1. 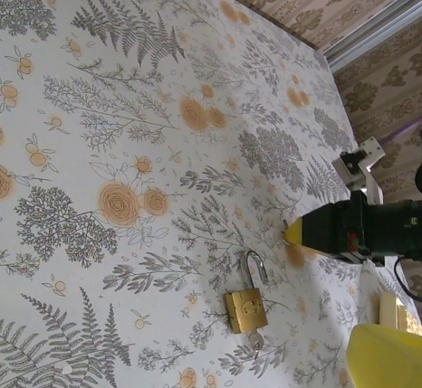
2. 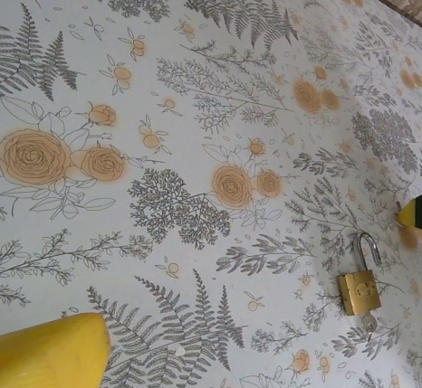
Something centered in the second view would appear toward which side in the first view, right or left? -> Left
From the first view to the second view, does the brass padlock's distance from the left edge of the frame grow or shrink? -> Grow
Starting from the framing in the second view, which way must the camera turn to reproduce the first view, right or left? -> Right
